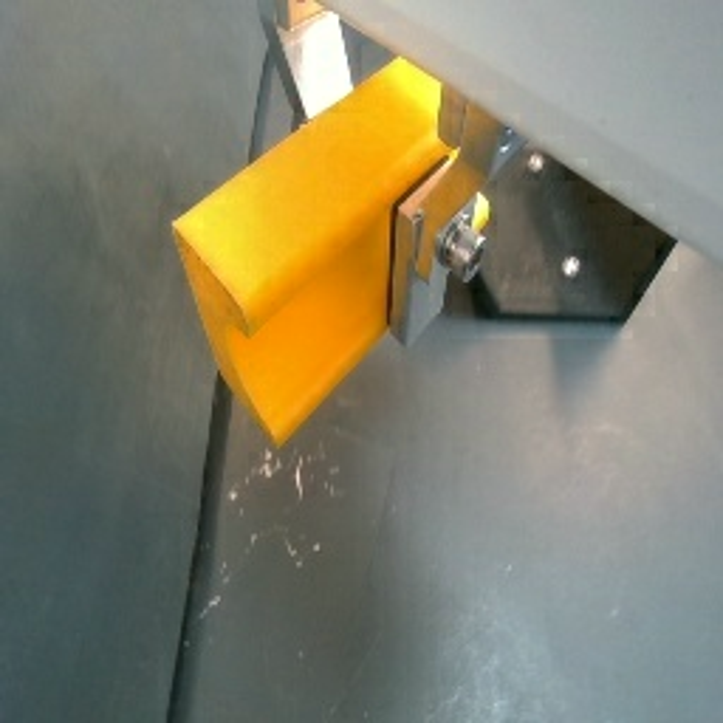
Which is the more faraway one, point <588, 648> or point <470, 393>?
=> point <470, 393>
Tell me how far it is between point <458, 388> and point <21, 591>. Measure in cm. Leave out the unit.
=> 18
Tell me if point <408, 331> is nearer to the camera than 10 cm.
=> No.
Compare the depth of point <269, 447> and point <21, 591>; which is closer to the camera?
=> point <21, 591>
